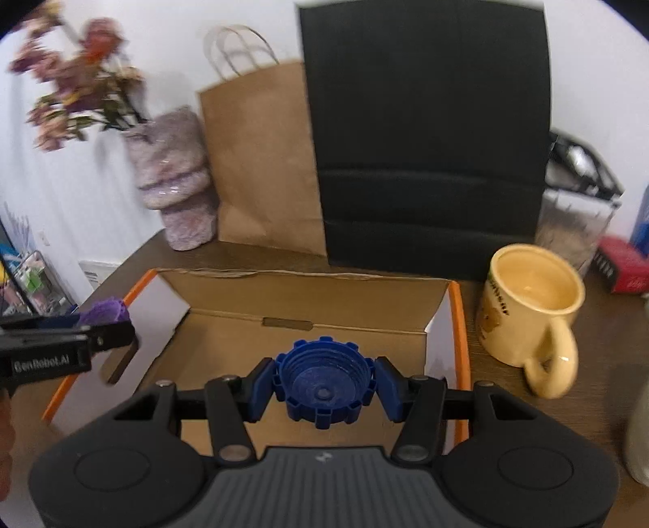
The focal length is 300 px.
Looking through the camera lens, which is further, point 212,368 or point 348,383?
point 212,368

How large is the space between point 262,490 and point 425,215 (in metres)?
0.318

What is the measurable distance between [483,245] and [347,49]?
0.840ft

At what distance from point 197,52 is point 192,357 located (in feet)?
1.531

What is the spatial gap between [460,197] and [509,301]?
13.1 cm

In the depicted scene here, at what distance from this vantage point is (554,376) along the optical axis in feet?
0.575

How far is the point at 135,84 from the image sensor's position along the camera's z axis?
1.168 ft

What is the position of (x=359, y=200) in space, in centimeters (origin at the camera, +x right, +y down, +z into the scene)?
(3.8, -10.5, 33.3)

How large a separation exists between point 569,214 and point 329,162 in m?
0.282

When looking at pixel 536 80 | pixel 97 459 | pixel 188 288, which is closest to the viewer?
pixel 97 459

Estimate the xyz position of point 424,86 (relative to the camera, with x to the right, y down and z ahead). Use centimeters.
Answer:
(9.3, -19.5, 22.6)

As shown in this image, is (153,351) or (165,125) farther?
(165,125)

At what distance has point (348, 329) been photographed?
11.98 inches

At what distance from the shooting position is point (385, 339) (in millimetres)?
289

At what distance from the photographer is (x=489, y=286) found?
24.0 centimetres

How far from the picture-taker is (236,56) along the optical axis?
1.104ft

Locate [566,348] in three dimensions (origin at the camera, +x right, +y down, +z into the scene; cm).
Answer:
(18.2, 4.2, 17.2)

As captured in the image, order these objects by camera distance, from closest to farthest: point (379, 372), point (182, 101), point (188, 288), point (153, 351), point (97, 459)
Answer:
point (97, 459)
point (379, 372)
point (153, 351)
point (188, 288)
point (182, 101)

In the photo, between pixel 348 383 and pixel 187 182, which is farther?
pixel 187 182

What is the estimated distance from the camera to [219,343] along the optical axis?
0.313 metres

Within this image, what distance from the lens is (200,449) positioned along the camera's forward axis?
215 millimetres

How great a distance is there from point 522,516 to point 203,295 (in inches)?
13.86

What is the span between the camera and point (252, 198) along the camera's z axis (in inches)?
16.60
